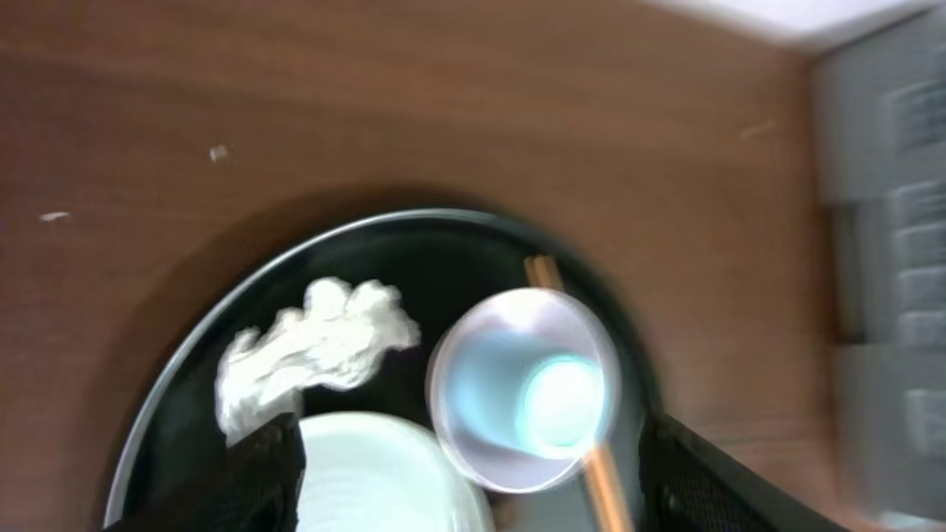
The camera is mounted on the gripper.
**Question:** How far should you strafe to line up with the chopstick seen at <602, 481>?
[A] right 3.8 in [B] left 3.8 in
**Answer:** A

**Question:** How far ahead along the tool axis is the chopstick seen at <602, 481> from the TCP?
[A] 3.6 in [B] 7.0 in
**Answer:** B

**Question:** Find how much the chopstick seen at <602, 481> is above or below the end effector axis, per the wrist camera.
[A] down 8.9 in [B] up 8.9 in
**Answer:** A

